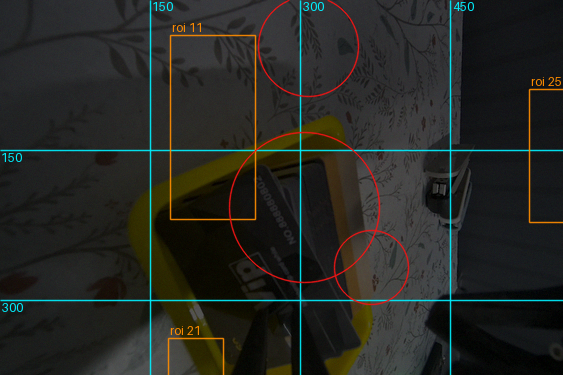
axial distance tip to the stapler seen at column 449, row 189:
22.3 centimeters
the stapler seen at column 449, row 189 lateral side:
right
